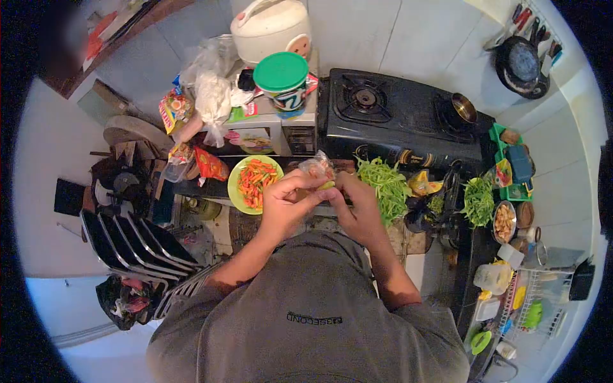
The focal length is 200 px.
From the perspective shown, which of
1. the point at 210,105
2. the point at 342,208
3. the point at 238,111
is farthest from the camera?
the point at 238,111

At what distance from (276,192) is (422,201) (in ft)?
2.091

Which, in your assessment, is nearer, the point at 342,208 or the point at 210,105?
the point at 342,208

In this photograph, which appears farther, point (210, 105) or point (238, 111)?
point (238, 111)

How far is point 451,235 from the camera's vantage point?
117.5cm

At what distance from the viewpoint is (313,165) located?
69.7cm

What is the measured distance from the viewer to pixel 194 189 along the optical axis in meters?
1.266

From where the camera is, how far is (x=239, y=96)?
1.532ft

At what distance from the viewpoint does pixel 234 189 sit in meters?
0.694

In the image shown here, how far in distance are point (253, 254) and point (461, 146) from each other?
2.718ft

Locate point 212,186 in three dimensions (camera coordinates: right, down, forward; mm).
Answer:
(-761, -24, 1339)

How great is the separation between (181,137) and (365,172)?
0.584 meters

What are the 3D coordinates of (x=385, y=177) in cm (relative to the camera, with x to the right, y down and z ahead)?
(22.8, -4.1, 60.3)

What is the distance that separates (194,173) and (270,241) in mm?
665

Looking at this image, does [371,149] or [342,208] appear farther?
[371,149]

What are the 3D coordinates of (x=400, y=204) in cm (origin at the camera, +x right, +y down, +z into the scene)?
(29.0, 4.8, 61.7)

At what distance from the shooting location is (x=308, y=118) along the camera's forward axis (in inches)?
19.14

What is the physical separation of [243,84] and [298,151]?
0.963ft

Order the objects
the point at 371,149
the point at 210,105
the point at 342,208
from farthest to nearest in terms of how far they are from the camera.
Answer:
the point at 371,149 > the point at 210,105 > the point at 342,208

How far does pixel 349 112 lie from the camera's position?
67.1cm

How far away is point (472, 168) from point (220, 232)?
5.826 feet

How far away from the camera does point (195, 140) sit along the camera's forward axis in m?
0.704

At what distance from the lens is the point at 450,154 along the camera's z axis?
640 millimetres
